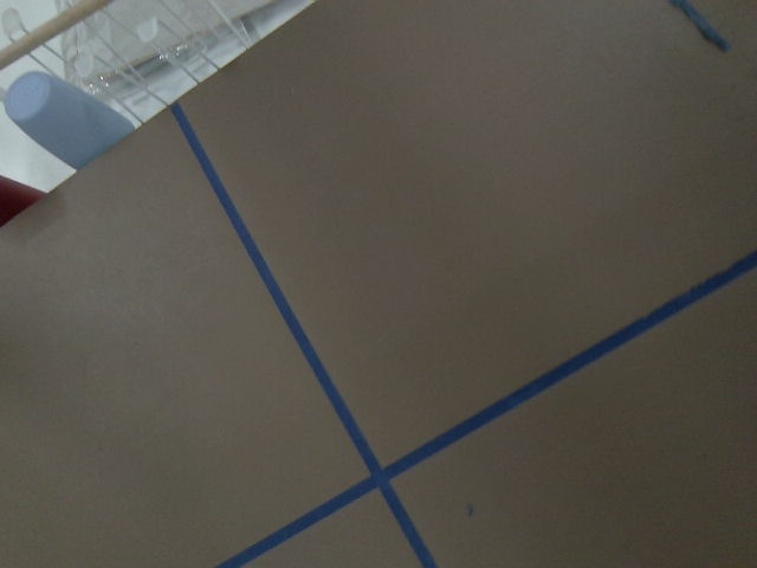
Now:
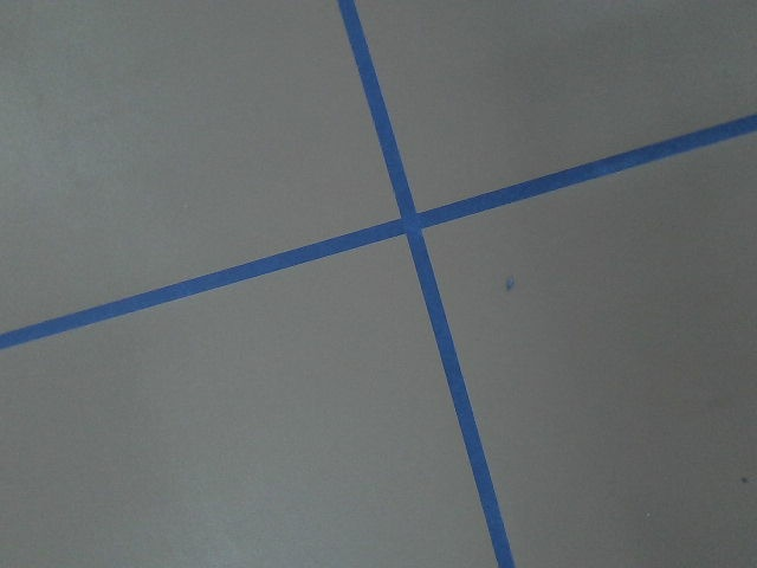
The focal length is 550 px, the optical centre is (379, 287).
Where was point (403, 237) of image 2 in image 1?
[377, 490]
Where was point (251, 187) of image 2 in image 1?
[256, 477]
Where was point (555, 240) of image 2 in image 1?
[496, 465]
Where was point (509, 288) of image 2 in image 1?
[471, 513]
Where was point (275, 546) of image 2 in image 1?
out of view
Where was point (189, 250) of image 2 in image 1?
[221, 538]
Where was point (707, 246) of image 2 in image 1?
[621, 440]
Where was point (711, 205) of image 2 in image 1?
[612, 405]
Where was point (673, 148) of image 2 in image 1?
[565, 367]
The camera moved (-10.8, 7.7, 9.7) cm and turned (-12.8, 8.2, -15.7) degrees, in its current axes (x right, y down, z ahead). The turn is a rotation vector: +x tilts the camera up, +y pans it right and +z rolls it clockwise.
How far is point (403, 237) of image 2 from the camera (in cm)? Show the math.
Same point in image 1: (377, 490)
Lens distortion: small
Corrected for the turn = (377, 490) rotated by (12.8, -8.2, 15.7) degrees = (264, 344)
Shift in x = 264 − 403 = -139 px
Pixels from centre = 264 − 379 = -115 px
Depth = (focal length × move right − pixels from centre × move ahead) ÷ shift = (550 × (-10.8) − (-115) × 9.7) ÷ (-139) = (-5940 − (-1115.5)) ÷ (-139) = -4824.5 ÷ (-139) = 34.7 cm
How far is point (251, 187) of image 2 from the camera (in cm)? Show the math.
Same point in image 1: (256, 477)
Lens distortion: small
Corrected for the turn = (256, 477) rotated by (12.8, -8.2, 15.7) degrees = (147, 304)
Shift in y = 304 − 187 = 117 px
Pixels from centre = 304 − 287 = 17 px
Depth = (focal length × move down − pixels from centre × move ahead) ÷ shift = (550 × 7.7 − 17 × 9.7) ÷ 117 = (4235 − 164.9) ÷ 117 = 4070.1 ÷ 117 = 34.8 cm
